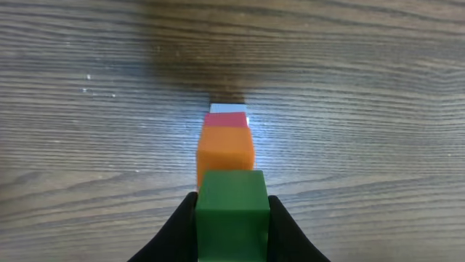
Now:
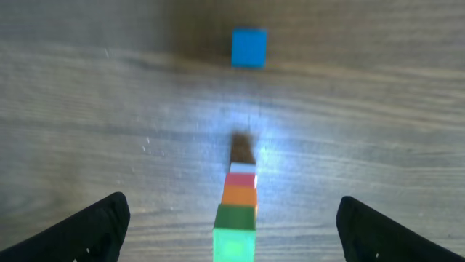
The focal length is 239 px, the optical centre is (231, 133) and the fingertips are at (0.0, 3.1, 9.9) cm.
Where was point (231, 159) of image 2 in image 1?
[210, 100]
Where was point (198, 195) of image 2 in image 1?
[171, 151]
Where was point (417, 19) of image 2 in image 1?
out of view
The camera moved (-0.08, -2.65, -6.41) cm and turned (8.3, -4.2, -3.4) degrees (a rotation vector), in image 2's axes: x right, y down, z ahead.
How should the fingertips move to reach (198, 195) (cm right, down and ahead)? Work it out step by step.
In image 1: (171, 151)
Lens distortion: small
Without the rotation = (171, 151) rotated by (-8.3, 4.2, 3.4) degrees = (186, 183)
Disparity in x = 186 − 198 = -12 px
Pixels from centre = 186 − 231 = -45 px
Depth = (focal length × move right − pixels from centre × move ahead) / disparity = (239 × (-0.08) − (-45) × (-6.41)) / (-12) = (-19.12 − 288.45) / (-12) = -307.57 / (-12) = 25.6 cm
Right of the camera = (x − centre x) × depth / focal length = (198 − 231) × 25.6 / 239 = -3.5 cm
Down from the camera = (y − centre y) × depth / focal length = (195 − 133) × 25.6 / 239 = 6.6 cm
Offset = (right, down, depth) − fingertips = (-3.5, 6.6, 25.6) − (0.0, 3.1, 9.9) = (-3.5, 3.5, 15.7) cm
Would the fingertips close on that exact spot? no
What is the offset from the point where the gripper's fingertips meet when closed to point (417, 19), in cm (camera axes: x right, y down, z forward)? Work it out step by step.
In image 1: out of view, so can't triangulate
Depth ≈ 19.7 cm
Right of the camera ≈ 15.5 cm
Down from the camera ≈ -9.5 cm
Offset = (right, down, depth) − fingertips = (15.5, -9.5, 19.7) − (0.0, 3.1, 9.9) = (15.5, -12.6, 9.8) cm
Would the fingertips close on that exact spot? no
